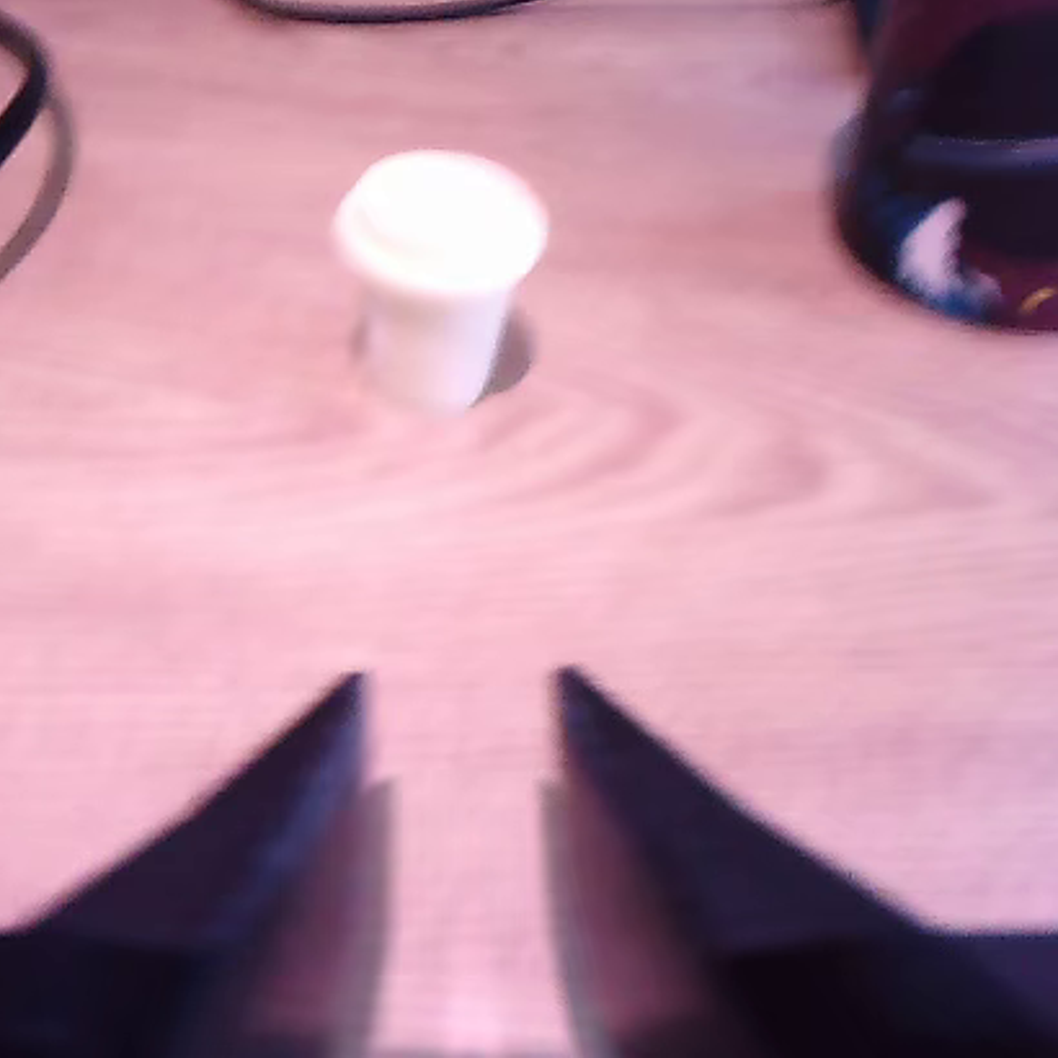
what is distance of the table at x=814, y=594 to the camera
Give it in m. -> 0.205
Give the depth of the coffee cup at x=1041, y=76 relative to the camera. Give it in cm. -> 22.2
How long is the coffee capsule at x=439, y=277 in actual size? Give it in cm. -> 4.9
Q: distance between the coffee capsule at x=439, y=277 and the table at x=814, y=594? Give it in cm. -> 8.6
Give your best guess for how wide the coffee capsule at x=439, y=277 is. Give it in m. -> 0.032
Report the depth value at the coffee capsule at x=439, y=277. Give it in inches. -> 8.0
